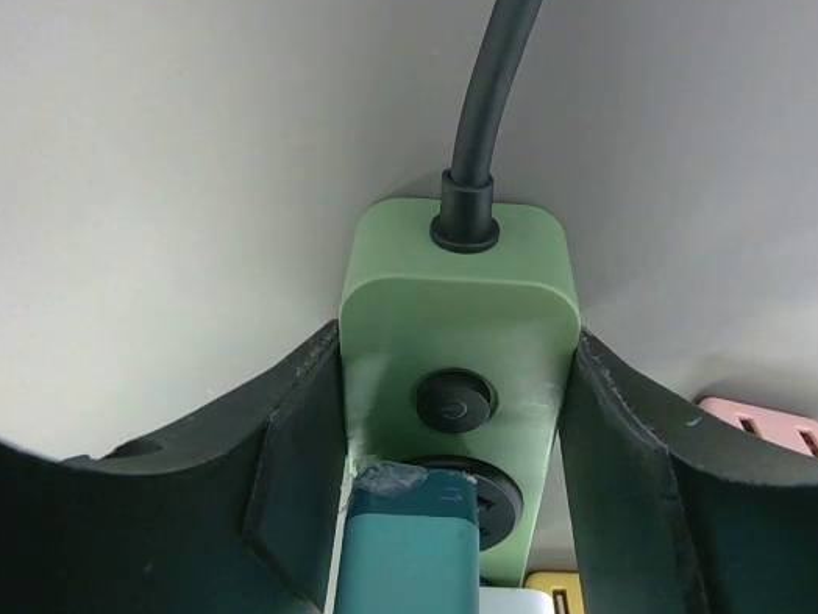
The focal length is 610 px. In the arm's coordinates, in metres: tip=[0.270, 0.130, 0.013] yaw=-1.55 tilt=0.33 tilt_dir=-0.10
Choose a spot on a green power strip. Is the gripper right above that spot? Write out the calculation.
Green power strip: pixel (495, 313)
Going straight down, the gripper lands at: (453, 334)
Gap right in the image ≈ 0.008 m
Gap up in the image ≈ 0.027 m
Image right, in the arm's axes = (cos(yaw), sin(yaw)) = (cos(-1.55), sin(-1.55)) = (0.021, -1.000)
Image up, in the arm's axes = (-sin(yaw), cos(yaw)) = (1.000, 0.021)
Move = gap right × image right + gap up × image up = 0.008 × (0.021, -1.000) + 0.027 × (1.000, 0.021) = (0.027, -0.007) m
Goal = tip + move = (0.270, 0.130) + (0.027, -0.007) = (0.297, 0.123) m
Distance to move = √(0.027² + (-0.007)²) = 0.028 m
Lined up (within 0.02 m)? 0.028 ≥ 0.02, so no
